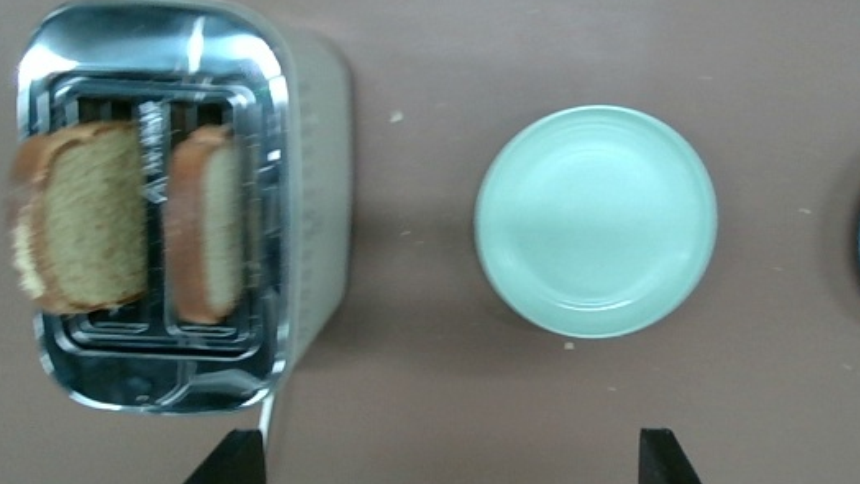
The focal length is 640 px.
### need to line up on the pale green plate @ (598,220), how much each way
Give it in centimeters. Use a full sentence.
Getting the TCP in line with the pale green plate @ (598,220) takes 10.0 cm to the right and 1.2 cm up.

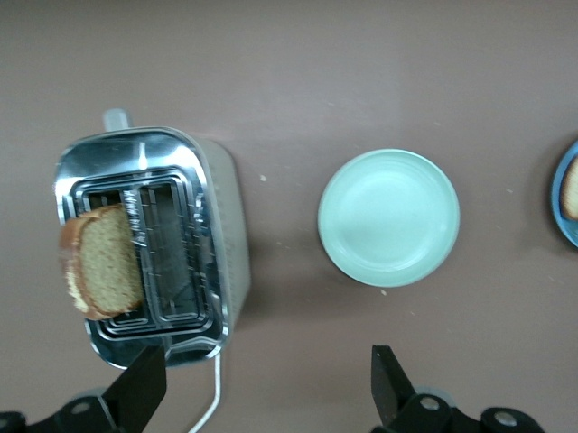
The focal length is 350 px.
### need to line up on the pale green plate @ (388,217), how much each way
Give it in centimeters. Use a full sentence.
Getting the TCP in line with the pale green plate takes 15.3 cm to the right and 3.5 cm up.

